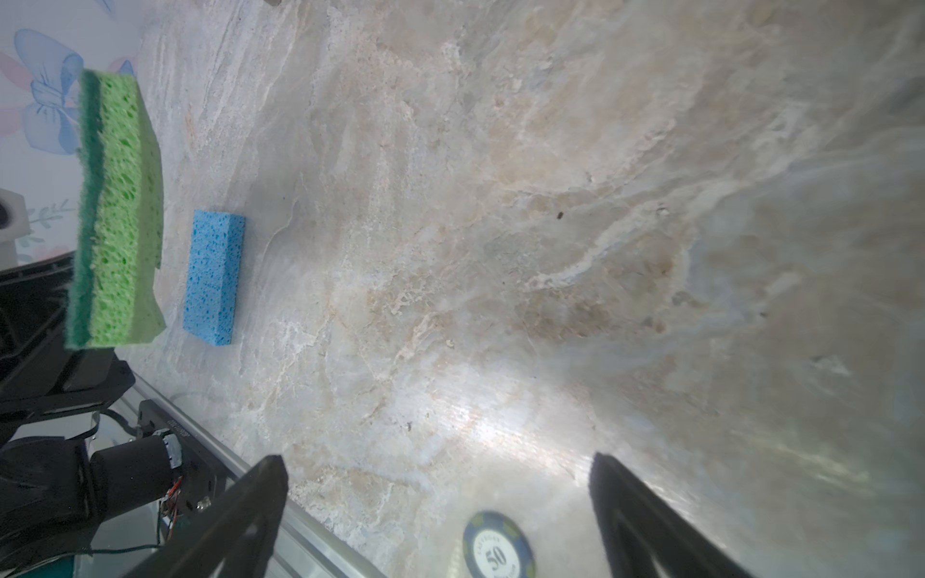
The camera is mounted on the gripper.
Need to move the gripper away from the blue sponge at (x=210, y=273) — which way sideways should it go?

right

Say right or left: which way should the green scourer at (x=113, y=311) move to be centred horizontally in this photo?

right

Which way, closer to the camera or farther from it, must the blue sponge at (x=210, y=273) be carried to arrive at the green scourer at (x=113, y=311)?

closer

